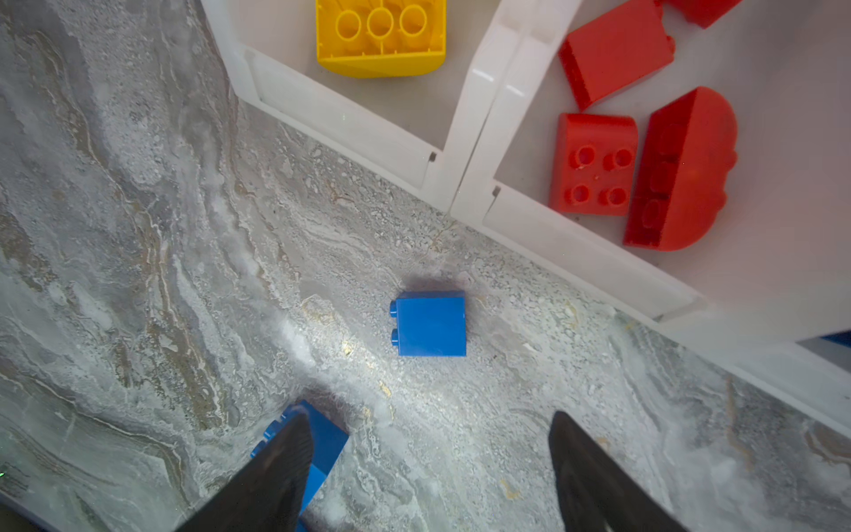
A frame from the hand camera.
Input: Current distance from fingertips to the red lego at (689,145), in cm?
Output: ~14.7 cm.
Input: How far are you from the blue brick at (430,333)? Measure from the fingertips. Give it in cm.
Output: ~7.3 cm.
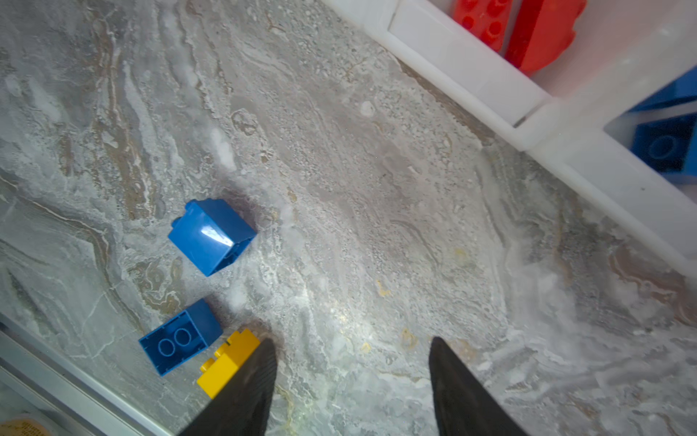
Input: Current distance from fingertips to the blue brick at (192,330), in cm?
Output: ~15.5 cm.
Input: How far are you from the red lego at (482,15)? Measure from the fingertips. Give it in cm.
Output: ~18.6 cm.
